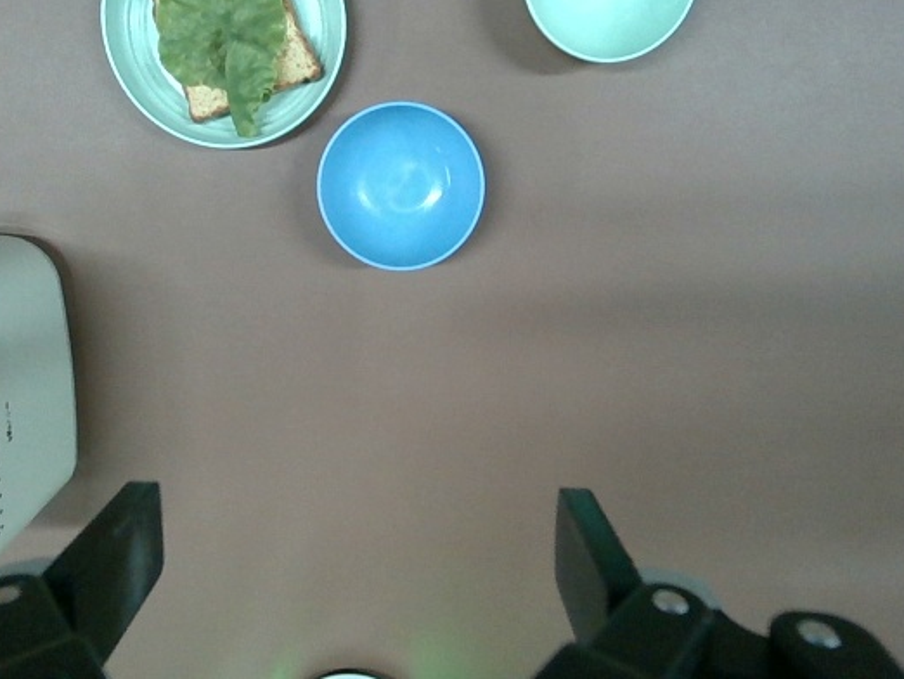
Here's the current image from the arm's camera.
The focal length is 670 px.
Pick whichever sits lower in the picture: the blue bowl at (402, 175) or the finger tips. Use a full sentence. The finger tips are lower in the picture.
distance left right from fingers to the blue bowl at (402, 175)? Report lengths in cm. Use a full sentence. The left/right gap between the gripper fingers and the blue bowl at (402, 175) measures 1.0 centimeters to the right.
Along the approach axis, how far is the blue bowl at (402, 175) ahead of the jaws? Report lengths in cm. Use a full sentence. The remaining forward travel before the fingers are even with the blue bowl at (402, 175) is 42.6 centimeters.
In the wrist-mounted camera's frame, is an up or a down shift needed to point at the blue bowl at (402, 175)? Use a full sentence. In image space, the end effector points at the blue bowl at (402, 175) after moving up.
